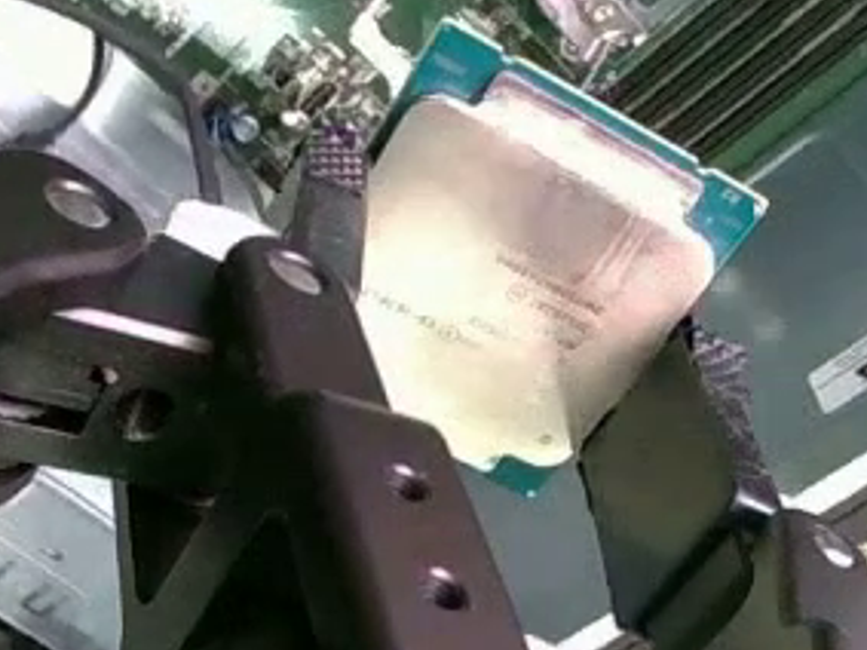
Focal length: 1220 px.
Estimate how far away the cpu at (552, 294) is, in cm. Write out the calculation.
Real size ≈ 4.1 cm
Edges: (367, 187), (654, 353)
Size in pixels = √((654 - 367)² + (353 - 187)²) = 332 px
Depth = focal length × real size / size in pixels = 1220 × 4.1 / 332 = 15.1 cm
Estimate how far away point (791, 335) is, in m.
0.30
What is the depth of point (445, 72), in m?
0.14
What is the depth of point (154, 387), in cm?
10.5
